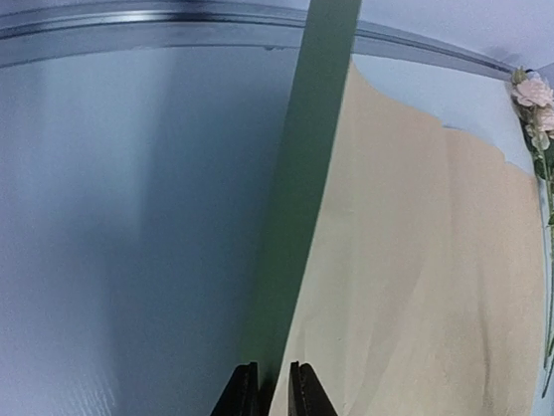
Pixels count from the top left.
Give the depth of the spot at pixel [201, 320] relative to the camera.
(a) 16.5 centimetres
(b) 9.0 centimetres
(a) 16.5 centimetres
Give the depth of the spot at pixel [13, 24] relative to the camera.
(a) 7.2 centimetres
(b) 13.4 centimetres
(b) 13.4 centimetres
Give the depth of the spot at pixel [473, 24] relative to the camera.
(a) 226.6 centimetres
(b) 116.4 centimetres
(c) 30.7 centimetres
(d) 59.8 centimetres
(c) 30.7 centimetres
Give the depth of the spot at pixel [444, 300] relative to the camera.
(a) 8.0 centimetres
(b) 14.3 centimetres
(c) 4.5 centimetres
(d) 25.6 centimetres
(d) 25.6 centimetres
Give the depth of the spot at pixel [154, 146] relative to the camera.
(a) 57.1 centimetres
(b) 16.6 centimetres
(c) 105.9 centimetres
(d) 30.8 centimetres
(b) 16.6 centimetres
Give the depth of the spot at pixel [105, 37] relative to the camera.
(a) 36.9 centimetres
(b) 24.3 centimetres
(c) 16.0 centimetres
(c) 16.0 centimetres
